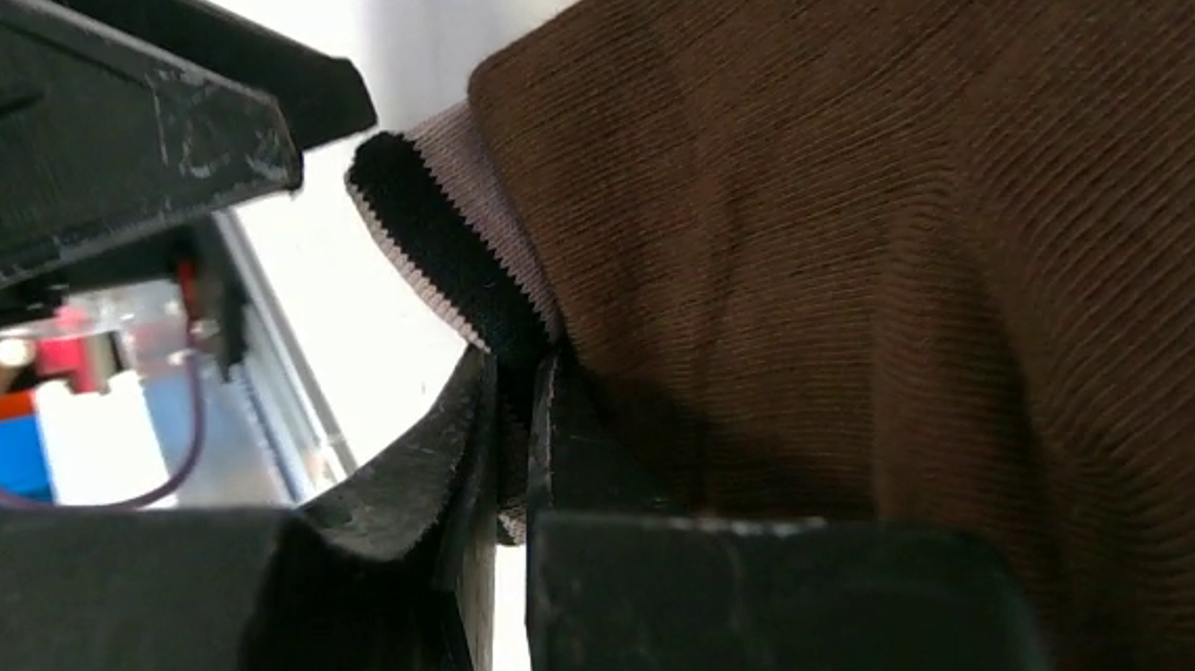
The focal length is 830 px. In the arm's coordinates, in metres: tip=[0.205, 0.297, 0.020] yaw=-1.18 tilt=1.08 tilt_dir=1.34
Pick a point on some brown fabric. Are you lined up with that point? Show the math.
Brown fabric: at (858, 170)
Spot straight below the gripper: (556, 353)
Gap right in the picture ≈ 0.060 m
Gap up in the picture ≈ 0.046 m
Picture right, in the arm's axes = (cos(yaw), sin(yaw)) = (cos(-1.18), sin(-1.18)) = (0.381, -0.925)
Picture up, in the arm's axes = (-sin(yaw), cos(yaw)) = (0.925, 0.381)
Move = gap right × picture right + gap up × picture up = 0.060 × (0.381, -0.925) + 0.046 × (0.925, 0.381) = (0.065, -0.038) m
Goal = tip + move = (0.205, 0.297) + (0.065, -0.038) = (0.270, 0.259) m
Length of the move = √(0.065² + (-0.038)²) = 0.075 m
Lined up (within 0.02 m)? 0.075 ≥ 0.02, so no
